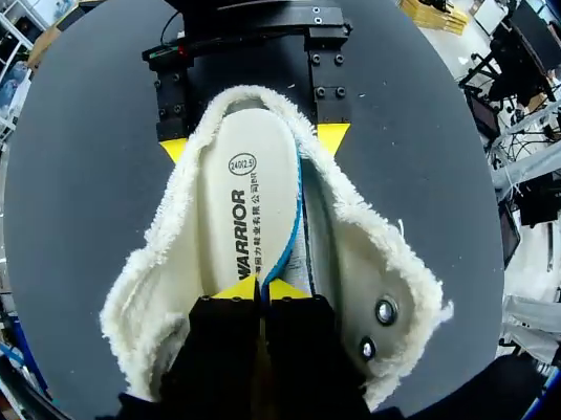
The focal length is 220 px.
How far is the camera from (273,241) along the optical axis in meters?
0.102

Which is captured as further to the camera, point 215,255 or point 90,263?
point 90,263

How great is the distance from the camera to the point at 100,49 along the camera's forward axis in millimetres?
168

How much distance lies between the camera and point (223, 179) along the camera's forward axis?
10.9 centimetres

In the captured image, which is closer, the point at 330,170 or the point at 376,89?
the point at 330,170

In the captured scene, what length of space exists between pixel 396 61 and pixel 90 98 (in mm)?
340

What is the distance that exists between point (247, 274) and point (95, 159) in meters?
0.178

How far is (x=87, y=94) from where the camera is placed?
0.157 meters

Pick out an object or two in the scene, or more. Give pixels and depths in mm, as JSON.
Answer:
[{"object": "shoe", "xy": [371, 265], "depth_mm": 66}, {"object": "insole", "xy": [245, 196], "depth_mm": 107}]

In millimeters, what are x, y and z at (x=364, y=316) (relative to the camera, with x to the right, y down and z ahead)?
(29, 37, 66)

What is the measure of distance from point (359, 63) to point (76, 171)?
0.297 metres

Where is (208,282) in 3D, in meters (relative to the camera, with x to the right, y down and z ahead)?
(-0.033, 0.034, 0.096)

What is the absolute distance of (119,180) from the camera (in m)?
0.147

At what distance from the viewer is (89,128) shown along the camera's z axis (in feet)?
0.499

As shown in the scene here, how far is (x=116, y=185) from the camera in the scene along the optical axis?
0.147m

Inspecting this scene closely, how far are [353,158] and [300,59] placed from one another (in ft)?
0.335

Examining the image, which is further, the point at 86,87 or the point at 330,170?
the point at 86,87

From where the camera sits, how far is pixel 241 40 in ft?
0.338
